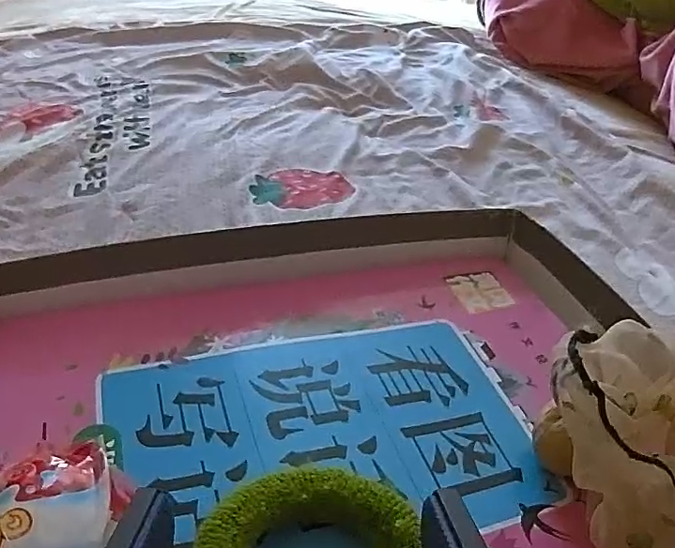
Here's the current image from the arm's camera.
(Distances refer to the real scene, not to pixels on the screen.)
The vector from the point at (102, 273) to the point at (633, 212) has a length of 41.1 cm.
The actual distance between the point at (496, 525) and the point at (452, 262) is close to 16.9 cm.
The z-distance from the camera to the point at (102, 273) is 26.7 cm.
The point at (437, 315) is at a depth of 28.7 cm.
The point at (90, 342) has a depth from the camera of 24.7 cm.
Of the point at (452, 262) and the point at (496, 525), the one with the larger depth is the point at (452, 262).
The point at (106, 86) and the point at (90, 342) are 38.4 cm apart.
